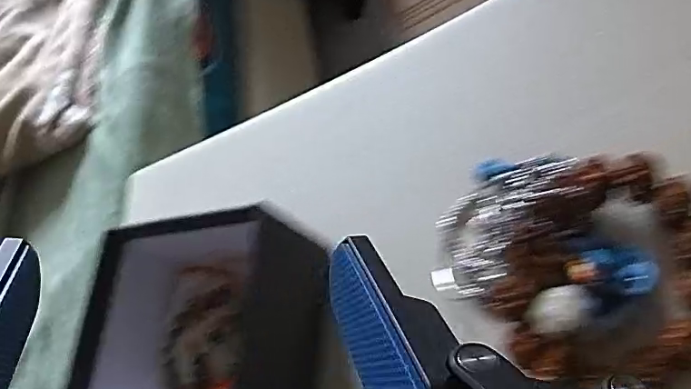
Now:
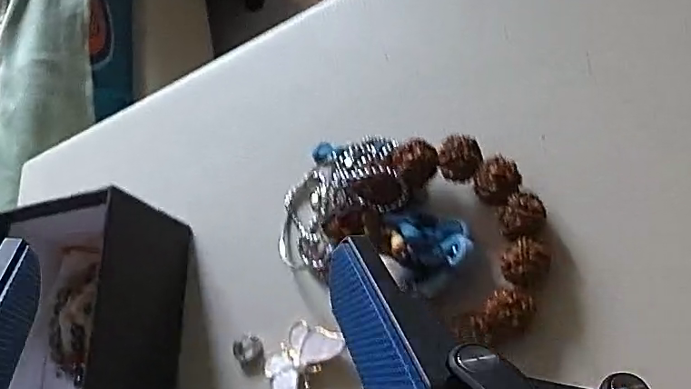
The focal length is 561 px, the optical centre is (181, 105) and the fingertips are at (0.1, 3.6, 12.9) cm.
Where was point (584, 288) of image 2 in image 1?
out of view
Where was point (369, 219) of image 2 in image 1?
[551, 244]
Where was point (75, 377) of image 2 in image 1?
out of view
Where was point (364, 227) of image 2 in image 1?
[544, 253]
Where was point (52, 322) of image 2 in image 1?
[165, 349]
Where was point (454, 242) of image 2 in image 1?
[632, 270]
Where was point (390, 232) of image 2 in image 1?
[571, 259]
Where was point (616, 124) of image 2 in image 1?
out of view
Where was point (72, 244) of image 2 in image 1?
[194, 264]
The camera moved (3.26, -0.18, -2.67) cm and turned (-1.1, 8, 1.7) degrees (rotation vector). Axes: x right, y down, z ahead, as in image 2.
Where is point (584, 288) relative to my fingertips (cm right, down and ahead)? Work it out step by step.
Match in image 1: out of view, so can't triangulate
Estimated depth ≈ 14.8 cm
Right of the camera ≈ 13.8 cm
Down from the camera ≈ 6.3 cm
From the fingertips = (right, down, depth) − fingertips = (13.8, 6.3, 14.8) − (0.1, 3.6, 12.9) = (13.7, 2.7, 1.9) cm
If I closed now, would that point be between the fingertips? no
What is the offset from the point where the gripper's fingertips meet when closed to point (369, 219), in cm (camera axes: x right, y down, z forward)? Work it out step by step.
Match in image 1: (551, 244)
Lens distortion: too large to triangulate
Estimated depth ≈ 19.7 cm
Right of the camera ≈ 7.0 cm
Down from the camera ≈ 4.2 cm
From the fingertips = (right, down, depth) − fingertips = (7.0, 4.2, 19.7) − (0.1, 3.6, 12.9) = (6.9, 0.6, 6.8) cm
If I closed now, would that point be between the fingertips? no
